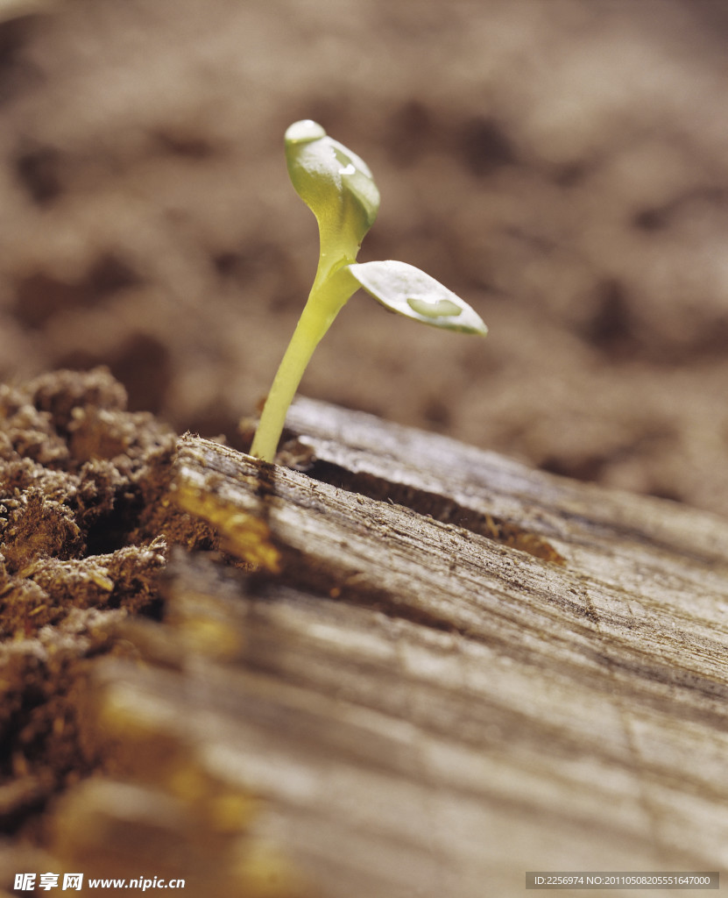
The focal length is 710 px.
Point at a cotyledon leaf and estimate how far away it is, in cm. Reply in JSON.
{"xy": [417, 295], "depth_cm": 7.2}
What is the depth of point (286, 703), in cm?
5.9
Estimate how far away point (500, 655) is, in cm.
7.0
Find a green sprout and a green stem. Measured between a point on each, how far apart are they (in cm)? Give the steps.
Green sprout: at (342, 270), depth ≈ 8.0 cm
Green stem: at (300, 356), depth ≈ 8.6 cm
Gap across the image ≈ 1.0 cm
Depth gap = 8.6 − 8.0 = 0.6 cm
Distance = √(gap across the image² + depth gap²) = √(1.0² + 0.6²) = 1.2 cm
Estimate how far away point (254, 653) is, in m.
0.061
